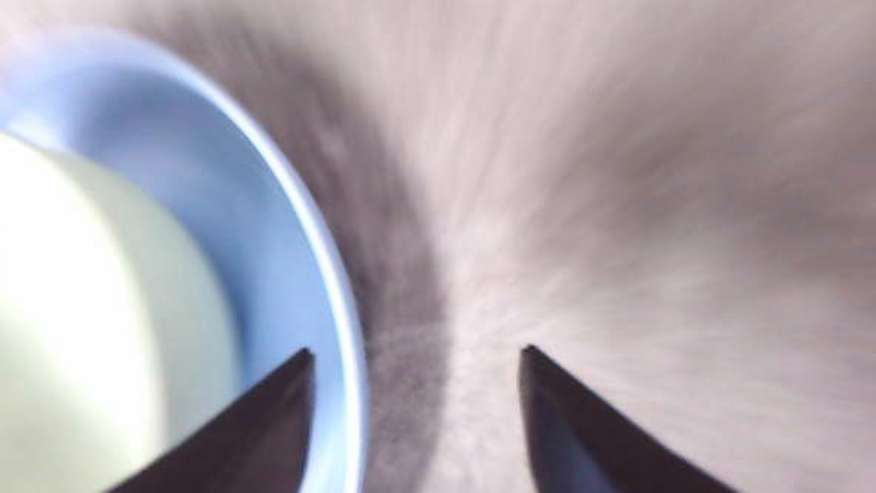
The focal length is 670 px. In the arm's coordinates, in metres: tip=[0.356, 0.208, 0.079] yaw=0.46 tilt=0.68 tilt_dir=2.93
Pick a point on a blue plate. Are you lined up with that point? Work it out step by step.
Blue plate: pixel (104, 96)
Going straight down, the gripper lands at: (520, 337)
Offset right in the picture ≈ -0.140 m
Offset up in the picture ≈ 0.069 m
Picture right, in the arm's axes = (cos(yaw), sin(yaw)) = (cos(0.46), sin(0.46)) = (0.896, 0.444)
Picture up, in the arm's axes = (-sin(yaw), cos(yaw)) = (-0.444, 0.896)
Move = offset right × picture right + offset up × picture up = -0.140 × (0.896, 0.444) + 0.069 × (-0.444, 0.896) = (-0.156, 0.000) m
New position = tip + move = (0.356, 0.208) + (-0.156, 0.000) = (0.200, 0.208) m
Length of the move = √((-0.156)² + 0.000²) = 0.156 m
Lined up (within 0.02 m)? 0.156 ≥ 0.02, so no
